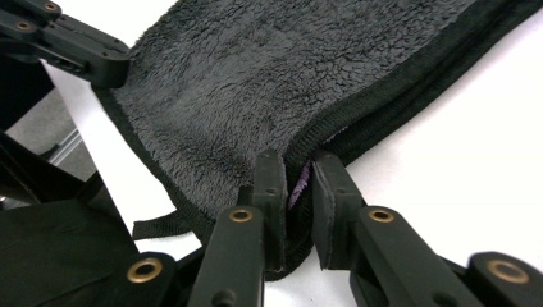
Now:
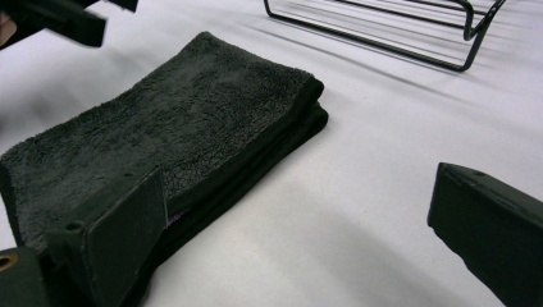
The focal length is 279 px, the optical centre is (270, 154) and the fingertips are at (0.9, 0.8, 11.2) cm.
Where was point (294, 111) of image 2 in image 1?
out of view
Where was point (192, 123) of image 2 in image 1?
[343, 6]
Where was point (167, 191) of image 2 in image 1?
[338, 86]
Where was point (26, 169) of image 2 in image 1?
[129, 89]
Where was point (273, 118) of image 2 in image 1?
out of view
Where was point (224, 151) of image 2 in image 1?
[409, 39]
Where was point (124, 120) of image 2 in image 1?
[240, 14]
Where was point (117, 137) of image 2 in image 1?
[236, 37]
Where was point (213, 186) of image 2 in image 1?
[400, 82]
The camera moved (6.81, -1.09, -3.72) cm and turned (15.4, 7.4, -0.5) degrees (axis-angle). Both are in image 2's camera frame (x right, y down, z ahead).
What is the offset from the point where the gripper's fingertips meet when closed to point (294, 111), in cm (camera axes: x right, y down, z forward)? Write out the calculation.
In image 1: out of view, so can't triangulate
Estimated depth ≈ 17.8 cm
Right of the camera = (x − centre x) × depth ÷ focal length = (294 − 270) × 17.8 ÷ 279 = 1.5 cm
Down from the camera = (y − centre y) × depth ÷ focal length = (111 − 154) × 17.8 ÷ 279 = -2.7 cm
From the fingertips = (right, down, depth) − fingertips = (1.5, -2.7, 17.8) − (0.9, 0.8, 11.2) = (0.6, -3.5, 6.6) cm
Between the fingers? no
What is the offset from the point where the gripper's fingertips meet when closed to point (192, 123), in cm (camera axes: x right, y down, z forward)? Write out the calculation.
In image 1: (343, 6)
Lens distortion: small
With the camera's turn undone = (343, 6) rotated by (-15.4, -7.4, 0.5) degrees = (301, 95)
Parallax in x = 301 − 192 = 109 px
Pixels from centre = 301 − 270 = 31 px
Depth = (focal length × move right − pixels from centre × move ahead) ÷ parallax = (279 × 6.81 − 31 × (-3.72)) ÷ 109 = (1899.99 − (-115.32)) ÷ 109 = 2015.31 ÷ 109 = 18.5 cm
Right of the camera = (x − centre x) × depth ÷ focal length = (192 − 270) × 18.5 ÷ 279 = -5.2 cm
Down from the camera = (y − centre y) × depth ÷ focal length = (123 − 154) × 18.5 ÷ 279 = -2.1 cm
From the fingertips = (right, down, depth) − fingertips = (-5.2, -2.1, 18.5) − (0.9, 0.8, 11.2) = (-6.1, -2.9, 7.3) cm
Between the fingers? no
